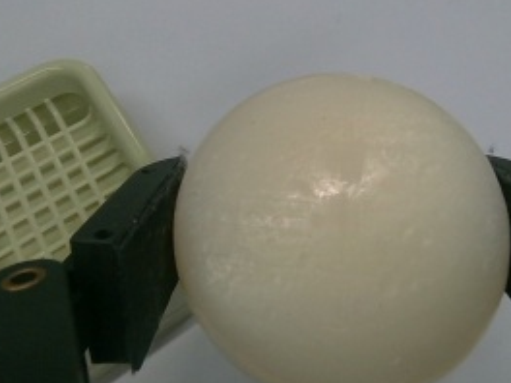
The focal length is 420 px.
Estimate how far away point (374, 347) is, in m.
0.067
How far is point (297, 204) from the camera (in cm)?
7.2
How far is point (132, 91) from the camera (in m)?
0.217
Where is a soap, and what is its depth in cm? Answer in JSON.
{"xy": [343, 250], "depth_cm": 6.9}
